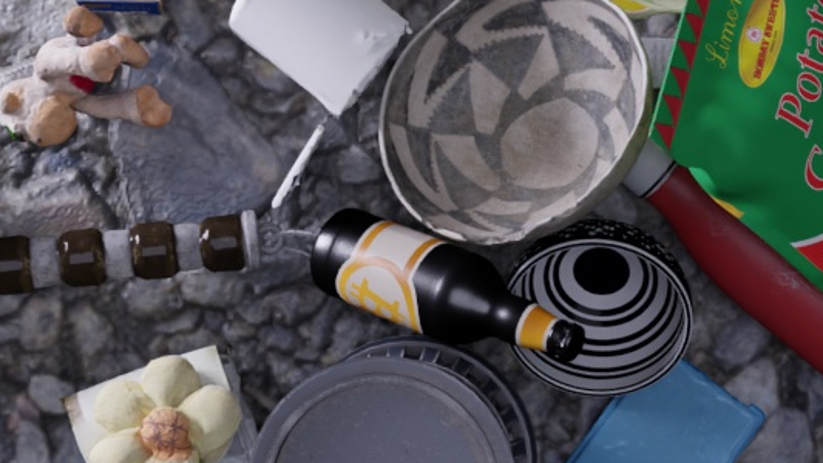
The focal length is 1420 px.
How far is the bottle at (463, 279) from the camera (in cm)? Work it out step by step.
Edges: (313, 239), (581, 347)
True size ~ 17.8 cm
Size in pixels = sqrt((581 - 313)**2 + (347 - 239)**2) = 289 px
Distance = focal length * true size / size in pixels = 1420 * 17.8 / 289 = 87.5 cm
